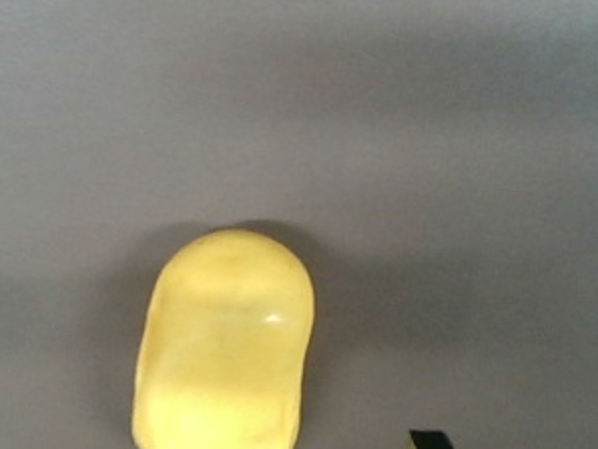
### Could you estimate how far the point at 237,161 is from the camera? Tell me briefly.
About 272 mm from the camera.

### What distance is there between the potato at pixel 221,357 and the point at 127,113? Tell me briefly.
It's about 90 mm.

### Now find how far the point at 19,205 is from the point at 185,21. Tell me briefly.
Close to 88 mm.

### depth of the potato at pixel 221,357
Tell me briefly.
244 mm, roughly.

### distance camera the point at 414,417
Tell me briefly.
It's about 302 mm away.

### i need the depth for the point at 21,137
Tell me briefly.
Maybe 264 mm.

